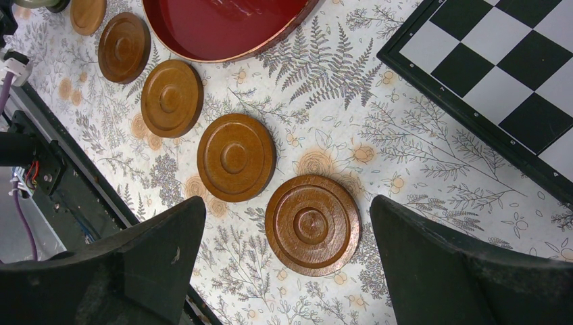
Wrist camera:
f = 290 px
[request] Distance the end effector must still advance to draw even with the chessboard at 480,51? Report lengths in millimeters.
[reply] About 151 mm
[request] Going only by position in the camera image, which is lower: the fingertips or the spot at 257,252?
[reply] The spot at 257,252
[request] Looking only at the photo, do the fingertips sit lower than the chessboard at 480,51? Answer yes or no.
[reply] Yes
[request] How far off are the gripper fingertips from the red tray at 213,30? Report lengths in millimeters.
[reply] About 323 mm
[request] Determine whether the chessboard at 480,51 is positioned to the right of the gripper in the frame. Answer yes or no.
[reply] Yes
